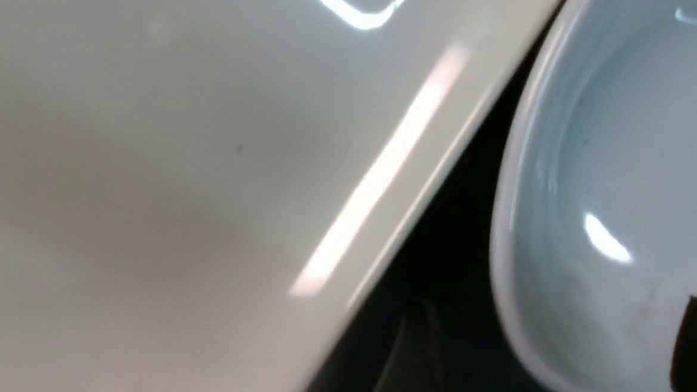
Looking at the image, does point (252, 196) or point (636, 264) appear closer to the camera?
point (252, 196)

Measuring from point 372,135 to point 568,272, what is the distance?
0.250 ft

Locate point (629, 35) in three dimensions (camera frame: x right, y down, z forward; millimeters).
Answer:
(77, -44, 148)

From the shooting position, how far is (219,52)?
124 millimetres

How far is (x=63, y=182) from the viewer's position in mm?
122

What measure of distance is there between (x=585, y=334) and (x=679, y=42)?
89 mm

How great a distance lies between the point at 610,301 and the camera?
6.63 inches

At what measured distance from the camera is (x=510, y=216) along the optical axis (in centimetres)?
14.1

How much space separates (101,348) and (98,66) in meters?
0.067

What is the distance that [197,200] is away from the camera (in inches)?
5.12

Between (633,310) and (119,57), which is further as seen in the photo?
(633,310)

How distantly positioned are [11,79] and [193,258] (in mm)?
54

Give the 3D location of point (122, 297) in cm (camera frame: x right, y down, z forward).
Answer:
(-5.4, 2.4, 13.2)

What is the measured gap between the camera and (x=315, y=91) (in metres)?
0.131

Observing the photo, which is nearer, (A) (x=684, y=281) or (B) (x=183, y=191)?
(B) (x=183, y=191)

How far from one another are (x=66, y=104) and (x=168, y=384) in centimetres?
7.2

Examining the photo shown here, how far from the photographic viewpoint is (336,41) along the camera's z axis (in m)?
0.129

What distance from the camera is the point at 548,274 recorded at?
159mm

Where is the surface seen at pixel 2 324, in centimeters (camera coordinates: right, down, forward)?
(-7.9, 3.0, 12.7)

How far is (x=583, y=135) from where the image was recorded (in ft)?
0.502

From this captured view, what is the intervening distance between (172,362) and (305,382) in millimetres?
35
